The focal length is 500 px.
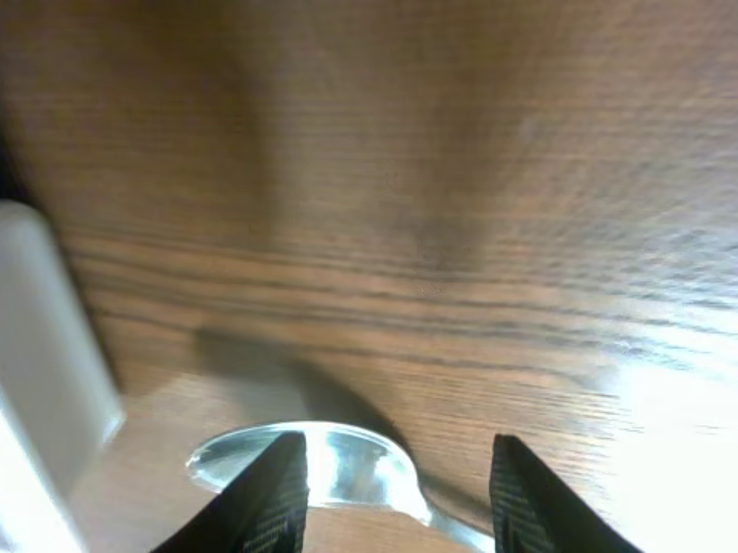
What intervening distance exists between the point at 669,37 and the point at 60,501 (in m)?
0.170

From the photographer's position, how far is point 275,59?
0.108 meters

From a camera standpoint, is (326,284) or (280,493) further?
(326,284)

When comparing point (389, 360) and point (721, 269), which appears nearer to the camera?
point (721, 269)

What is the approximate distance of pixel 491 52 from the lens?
9.3 centimetres

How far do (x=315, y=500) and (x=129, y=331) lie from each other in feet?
0.264

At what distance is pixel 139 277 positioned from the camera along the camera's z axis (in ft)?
0.499

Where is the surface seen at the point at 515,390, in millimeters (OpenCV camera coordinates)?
(38, 30, 127)

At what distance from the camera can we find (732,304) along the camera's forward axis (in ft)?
0.326

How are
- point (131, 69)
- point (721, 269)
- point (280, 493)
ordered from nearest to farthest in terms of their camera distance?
point (280, 493) → point (721, 269) → point (131, 69)

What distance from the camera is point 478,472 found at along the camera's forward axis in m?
0.145

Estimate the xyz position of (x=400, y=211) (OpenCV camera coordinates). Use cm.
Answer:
(0.7, -1.5, 11.5)

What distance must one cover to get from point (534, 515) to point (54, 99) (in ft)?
0.476

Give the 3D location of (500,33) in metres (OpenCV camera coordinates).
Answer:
(0.025, -0.045, 0.091)

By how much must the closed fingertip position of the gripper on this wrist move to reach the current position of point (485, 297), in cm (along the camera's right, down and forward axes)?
(2.3, -3.0, 2.3)

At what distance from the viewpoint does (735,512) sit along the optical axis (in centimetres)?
12.3

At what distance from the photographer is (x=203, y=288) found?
0.146 m

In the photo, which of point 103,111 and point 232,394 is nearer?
point 103,111

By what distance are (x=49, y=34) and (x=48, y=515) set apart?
118mm

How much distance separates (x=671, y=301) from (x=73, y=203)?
0.158 m

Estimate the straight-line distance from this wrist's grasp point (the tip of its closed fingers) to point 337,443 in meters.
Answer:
0.055

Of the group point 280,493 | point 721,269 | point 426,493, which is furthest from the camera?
point 426,493

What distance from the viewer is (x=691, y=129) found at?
0.088 meters

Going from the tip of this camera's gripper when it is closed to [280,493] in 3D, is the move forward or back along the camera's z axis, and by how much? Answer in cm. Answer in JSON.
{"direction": "back", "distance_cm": 1.8}

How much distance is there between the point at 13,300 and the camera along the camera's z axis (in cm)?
13.6

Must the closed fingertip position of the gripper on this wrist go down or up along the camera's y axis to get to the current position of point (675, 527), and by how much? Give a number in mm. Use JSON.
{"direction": "down", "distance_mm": 34}

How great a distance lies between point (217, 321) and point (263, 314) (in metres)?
0.017
